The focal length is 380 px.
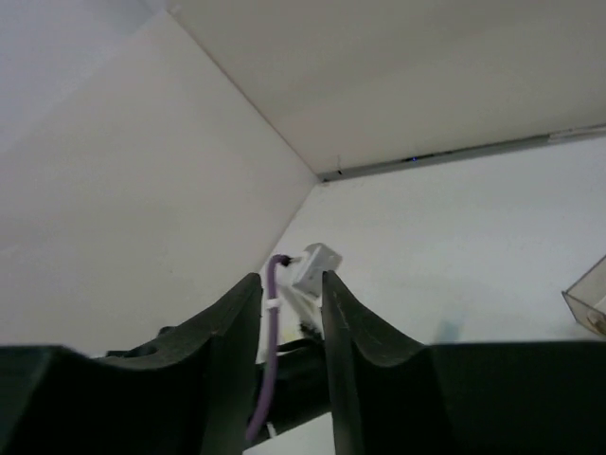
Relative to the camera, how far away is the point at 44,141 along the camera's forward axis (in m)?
0.69

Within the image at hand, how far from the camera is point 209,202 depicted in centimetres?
89.7

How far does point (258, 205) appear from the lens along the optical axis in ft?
3.22

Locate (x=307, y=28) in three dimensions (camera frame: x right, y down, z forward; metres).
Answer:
(0.005, -0.392, 0.723)

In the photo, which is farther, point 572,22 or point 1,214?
point 1,214

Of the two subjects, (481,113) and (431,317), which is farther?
(481,113)

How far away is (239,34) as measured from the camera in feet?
2.66

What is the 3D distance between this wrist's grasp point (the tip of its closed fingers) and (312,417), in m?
0.18

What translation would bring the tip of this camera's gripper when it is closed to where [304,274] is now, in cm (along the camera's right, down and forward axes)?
(0.5, 1.5, 14.3)

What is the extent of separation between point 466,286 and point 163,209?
2.070 feet

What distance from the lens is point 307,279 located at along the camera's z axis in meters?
0.29

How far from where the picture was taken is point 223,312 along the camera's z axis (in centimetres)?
9.9

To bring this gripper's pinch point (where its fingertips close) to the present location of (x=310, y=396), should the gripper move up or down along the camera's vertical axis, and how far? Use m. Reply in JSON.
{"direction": "down", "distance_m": 0.105}

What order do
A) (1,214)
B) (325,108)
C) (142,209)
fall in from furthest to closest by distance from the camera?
(325,108) → (142,209) → (1,214)

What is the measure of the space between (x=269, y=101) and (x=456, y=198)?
1.714 feet

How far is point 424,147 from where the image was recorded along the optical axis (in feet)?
2.70

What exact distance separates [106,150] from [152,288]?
0.996ft

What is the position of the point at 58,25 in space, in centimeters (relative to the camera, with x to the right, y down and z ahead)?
(-48.0, -40.0, 72.1)

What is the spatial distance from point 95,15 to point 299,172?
0.59m

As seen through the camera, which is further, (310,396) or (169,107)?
(169,107)

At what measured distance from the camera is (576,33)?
20.59 inches

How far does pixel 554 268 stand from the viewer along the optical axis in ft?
1.59

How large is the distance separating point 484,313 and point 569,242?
0.484 ft

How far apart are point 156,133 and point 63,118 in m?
0.17

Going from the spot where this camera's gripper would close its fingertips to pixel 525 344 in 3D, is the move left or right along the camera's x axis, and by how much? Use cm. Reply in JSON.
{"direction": "right", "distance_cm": 2.5}

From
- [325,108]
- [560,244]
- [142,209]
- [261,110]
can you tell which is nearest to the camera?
[560,244]

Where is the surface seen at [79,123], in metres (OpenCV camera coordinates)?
(-0.440, -0.208, 0.722)
